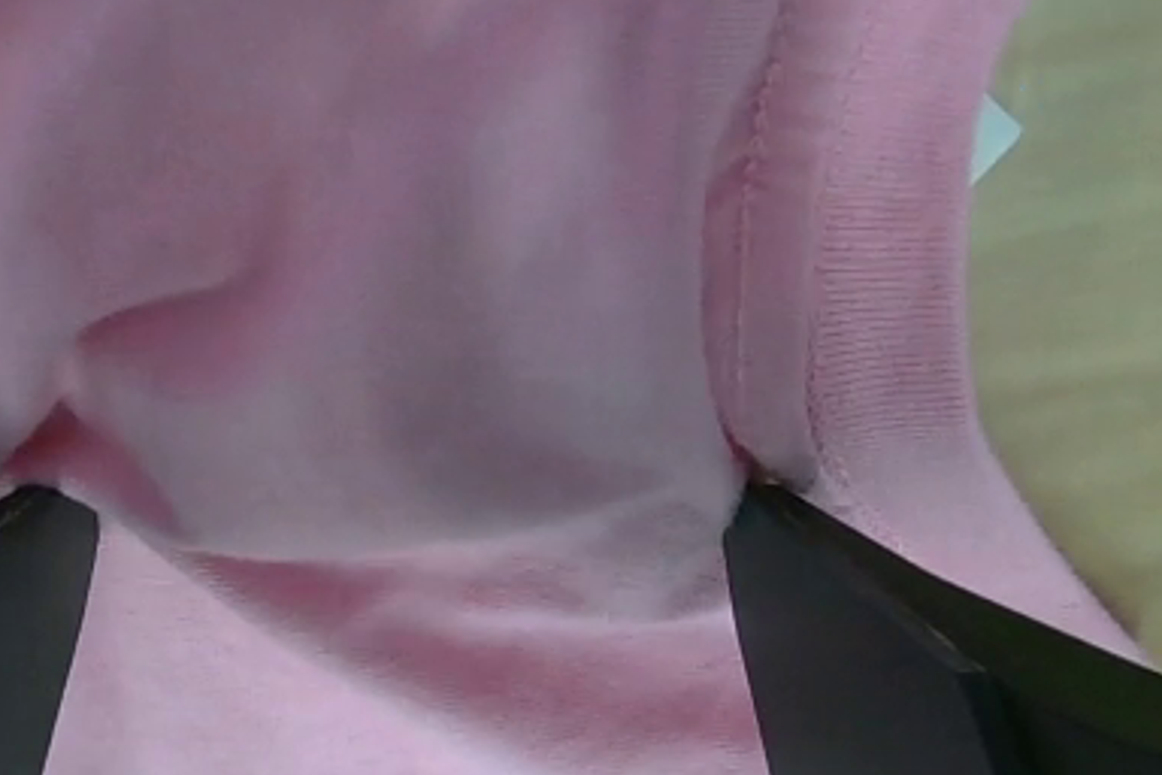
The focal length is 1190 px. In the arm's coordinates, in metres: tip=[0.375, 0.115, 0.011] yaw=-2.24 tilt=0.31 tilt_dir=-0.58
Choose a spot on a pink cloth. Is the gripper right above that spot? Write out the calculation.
Pink cloth: pixel (337, 101)
Where the gripper would land: (397, 498)
Error right in the picture ≈ -0.006 m
Error up in the picture ≈ 0.054 m
Picture right, in the arm's axes = (cos(yaw), sin(yaw)) = (cos(-2.24), sin(-2.24)) = (-0.620, -0.784)
Picture up, in the arm's axes = (-sin(yaw), cos(yaw)) = (0.784, -0.620)
Move = error right × picture right + error up × picture up = -0.006 × (-0.620, -0.784) + 0.054 × (0.784, -0.620) = (0.046, -0.029) m
Goal = tip + move = (0.375, 0.115) + (0.046, -0.029) = (0.421, 0.086) m
Length of the move = √(0.046² + (-0.029)²) = 0.054 m
Lined up (within 0.02 m)? 0.054 ≥ 0.02, so no
